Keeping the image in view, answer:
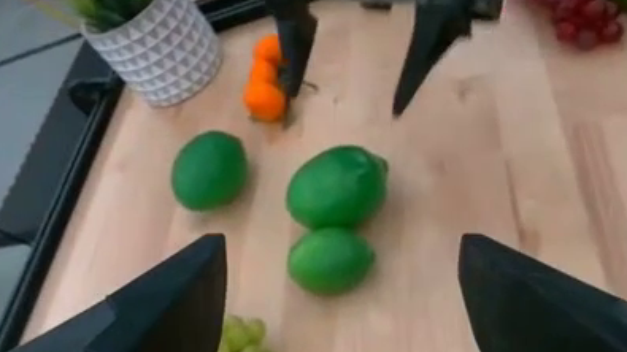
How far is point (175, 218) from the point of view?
541 mm

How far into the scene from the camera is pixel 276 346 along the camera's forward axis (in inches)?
16.11

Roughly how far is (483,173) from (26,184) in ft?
7.776

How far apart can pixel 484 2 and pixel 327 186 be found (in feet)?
0.569

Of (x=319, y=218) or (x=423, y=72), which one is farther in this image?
(x=319, y=218)

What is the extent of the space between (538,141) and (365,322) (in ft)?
0.663

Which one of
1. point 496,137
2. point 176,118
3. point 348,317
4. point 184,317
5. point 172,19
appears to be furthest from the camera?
point 176,118

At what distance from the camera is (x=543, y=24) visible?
493 mm

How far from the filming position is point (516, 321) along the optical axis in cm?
8.4

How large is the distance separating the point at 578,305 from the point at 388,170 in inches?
14.10

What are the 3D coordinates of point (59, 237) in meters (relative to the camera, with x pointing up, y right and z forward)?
(-0.072, -0.301, 0.596)

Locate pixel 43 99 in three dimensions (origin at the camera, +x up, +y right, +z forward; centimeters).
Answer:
(43.0, -150.9, 279.7)

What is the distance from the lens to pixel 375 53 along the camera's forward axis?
568 millimetres

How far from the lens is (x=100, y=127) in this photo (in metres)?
0.689

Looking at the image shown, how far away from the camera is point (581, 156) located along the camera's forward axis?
1.317ft

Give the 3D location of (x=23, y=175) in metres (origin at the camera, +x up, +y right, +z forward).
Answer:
(0.004, -1.365, 2.350)

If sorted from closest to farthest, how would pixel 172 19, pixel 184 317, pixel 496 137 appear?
1. pixel 184 317
2. pixel 496 137
3. pixel 172 19

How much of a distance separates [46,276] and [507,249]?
1.937ft

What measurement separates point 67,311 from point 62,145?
2.084m

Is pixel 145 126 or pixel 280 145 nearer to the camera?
pixel 280 145

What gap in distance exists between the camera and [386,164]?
428 millimetres

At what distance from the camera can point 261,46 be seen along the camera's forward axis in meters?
0.590

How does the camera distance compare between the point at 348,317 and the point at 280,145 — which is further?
the point at 280,145
